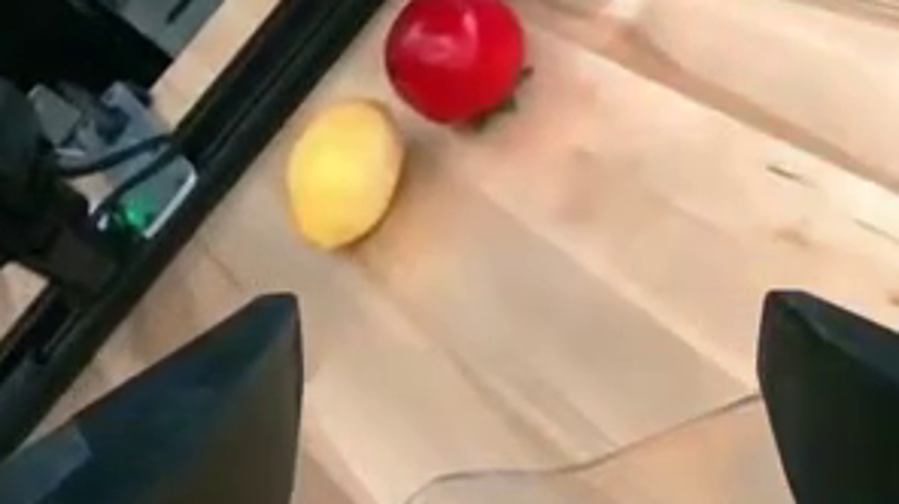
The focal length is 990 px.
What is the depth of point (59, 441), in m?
0.071
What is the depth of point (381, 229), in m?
0.516
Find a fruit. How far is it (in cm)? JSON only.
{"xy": [347, 153], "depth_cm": 49.3}
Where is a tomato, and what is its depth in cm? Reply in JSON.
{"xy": [454, 47], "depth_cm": 48.1}
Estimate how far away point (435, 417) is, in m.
0.429
